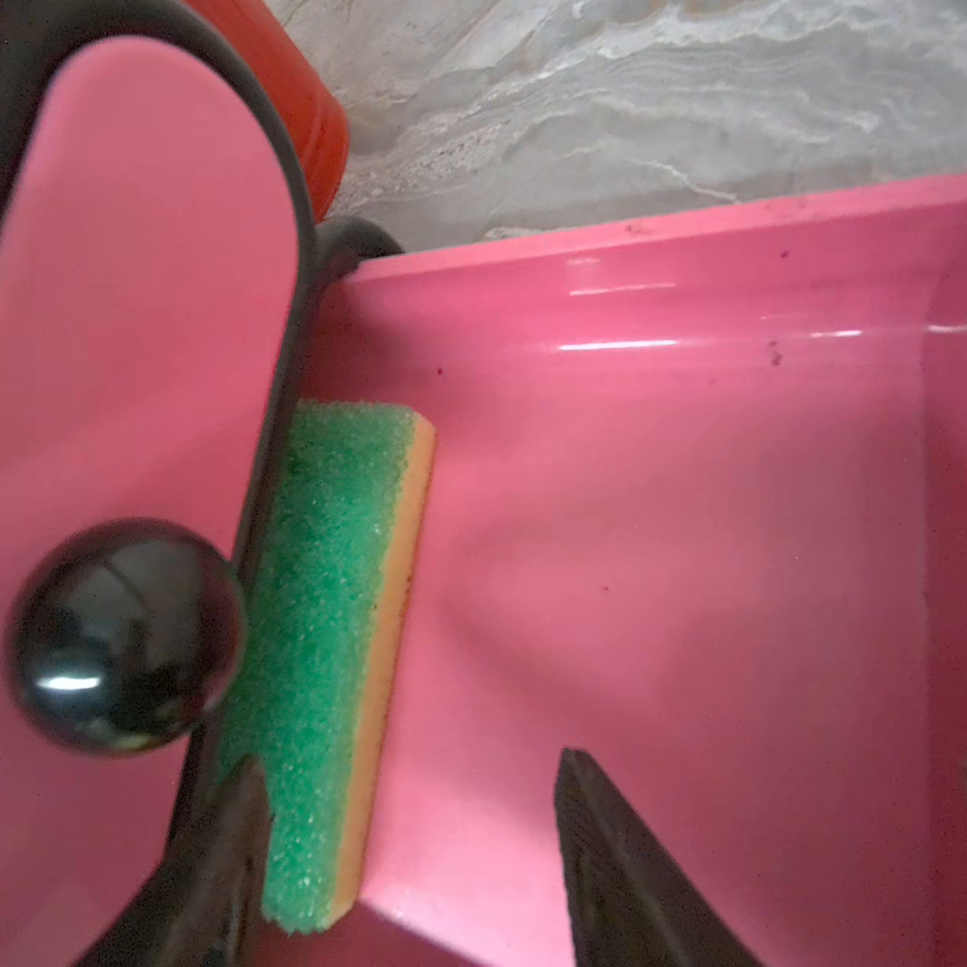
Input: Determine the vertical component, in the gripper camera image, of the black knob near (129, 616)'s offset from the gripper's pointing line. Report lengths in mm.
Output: Up 40 mm.
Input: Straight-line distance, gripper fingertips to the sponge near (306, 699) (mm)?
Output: About 47 mm.
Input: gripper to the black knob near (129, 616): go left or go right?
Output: Left.
